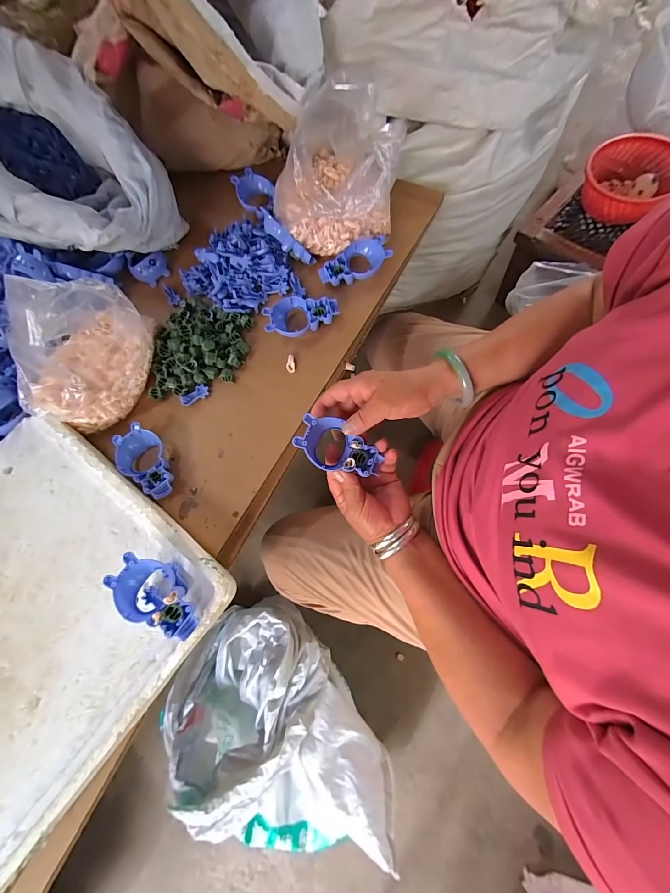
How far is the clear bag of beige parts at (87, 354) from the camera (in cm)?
40.2
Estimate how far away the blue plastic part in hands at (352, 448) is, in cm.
37.6
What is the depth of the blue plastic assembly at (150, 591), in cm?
35.6
